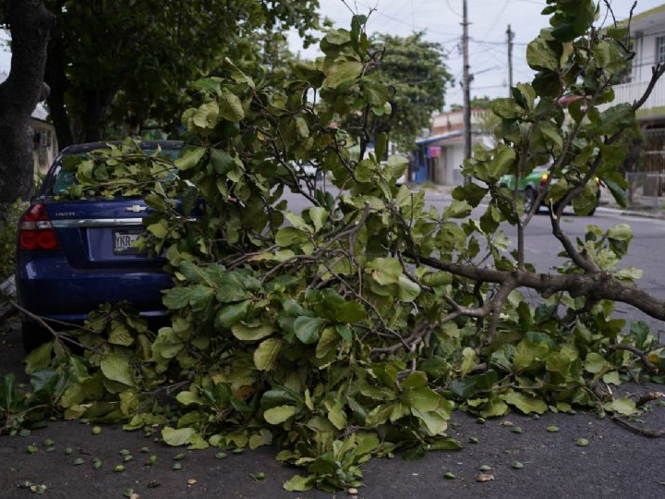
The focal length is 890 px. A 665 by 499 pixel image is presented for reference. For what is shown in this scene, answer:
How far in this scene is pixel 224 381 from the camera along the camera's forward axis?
4.84 m

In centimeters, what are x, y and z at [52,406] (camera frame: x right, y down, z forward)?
(-162, 90, 514)

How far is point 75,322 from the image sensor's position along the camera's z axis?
6.27m

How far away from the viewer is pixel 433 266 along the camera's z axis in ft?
19.5

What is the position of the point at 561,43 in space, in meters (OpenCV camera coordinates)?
(1.44, -1.29, 5.57)

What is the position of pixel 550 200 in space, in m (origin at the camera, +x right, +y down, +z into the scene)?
(1.50, -0.34, 6.06)

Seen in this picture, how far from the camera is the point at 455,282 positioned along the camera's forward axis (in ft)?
20.7

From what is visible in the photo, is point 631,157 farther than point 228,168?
Yes

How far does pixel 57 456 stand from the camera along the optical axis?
4538mm

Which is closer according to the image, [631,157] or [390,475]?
[390,475]

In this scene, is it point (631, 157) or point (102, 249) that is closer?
point (102, 249)

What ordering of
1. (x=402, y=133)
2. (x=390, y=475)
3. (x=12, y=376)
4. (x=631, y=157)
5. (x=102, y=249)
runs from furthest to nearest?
1. (x=402, y=133)
2. (x=631, y=157)
3. (x=102, y=249)
4. (x=12, y=376)
5. (x=390, y=475)

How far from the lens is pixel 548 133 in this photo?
550 centimetres

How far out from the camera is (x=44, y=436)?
4.87 m

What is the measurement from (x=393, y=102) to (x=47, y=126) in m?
31.9

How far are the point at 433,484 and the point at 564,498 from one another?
1.94ft

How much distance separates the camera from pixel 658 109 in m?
29.6

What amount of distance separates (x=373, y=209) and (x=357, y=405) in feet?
4.11

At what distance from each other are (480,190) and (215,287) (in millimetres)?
1939

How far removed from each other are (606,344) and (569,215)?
20.0m

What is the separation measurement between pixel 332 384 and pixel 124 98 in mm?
15889

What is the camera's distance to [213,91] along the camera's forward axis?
5.33 metres

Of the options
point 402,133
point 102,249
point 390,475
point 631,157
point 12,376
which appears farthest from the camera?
point 402,133
